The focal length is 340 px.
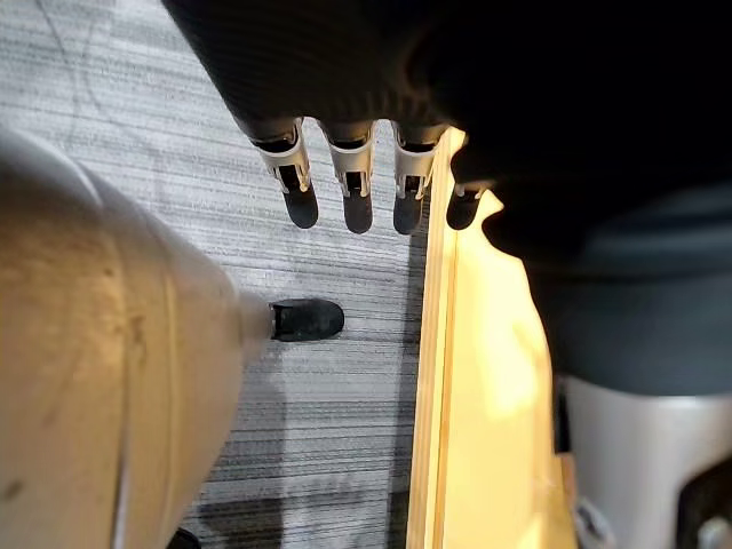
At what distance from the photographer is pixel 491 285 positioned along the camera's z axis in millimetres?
405

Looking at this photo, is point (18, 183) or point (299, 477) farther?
point (299, 477)

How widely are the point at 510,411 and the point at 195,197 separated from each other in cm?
52.1

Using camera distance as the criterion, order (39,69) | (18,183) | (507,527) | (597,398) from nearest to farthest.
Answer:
(597,398) → (18,183) → (507,527) → (39,69)

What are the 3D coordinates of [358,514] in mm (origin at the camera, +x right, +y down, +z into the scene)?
(-28, 355, 536)

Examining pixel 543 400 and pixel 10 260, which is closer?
pixel 10 260

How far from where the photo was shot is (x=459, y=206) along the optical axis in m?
0.149

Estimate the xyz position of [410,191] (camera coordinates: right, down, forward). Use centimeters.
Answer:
(1.5, -4.2, 15.4)

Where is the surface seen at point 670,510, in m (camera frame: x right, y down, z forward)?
(0.047, 0.036, 0.055)

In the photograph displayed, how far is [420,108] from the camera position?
2.88 inches

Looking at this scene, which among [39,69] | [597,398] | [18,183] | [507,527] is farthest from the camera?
[39,69]

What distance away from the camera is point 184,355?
0.406 ft

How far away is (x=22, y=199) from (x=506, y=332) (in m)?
0.407

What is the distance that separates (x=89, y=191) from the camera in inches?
4.05

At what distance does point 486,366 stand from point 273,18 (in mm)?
391

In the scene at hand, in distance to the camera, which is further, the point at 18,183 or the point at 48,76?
the point at 48,76

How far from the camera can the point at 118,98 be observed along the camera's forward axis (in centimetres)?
51.1

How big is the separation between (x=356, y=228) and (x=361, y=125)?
88mm

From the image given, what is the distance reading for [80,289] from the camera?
8.8 centimetres

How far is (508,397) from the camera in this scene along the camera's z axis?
1.304 ft

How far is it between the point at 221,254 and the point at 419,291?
1.060 feet

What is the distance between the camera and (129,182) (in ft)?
1.628

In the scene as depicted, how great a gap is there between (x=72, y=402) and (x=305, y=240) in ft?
1.579
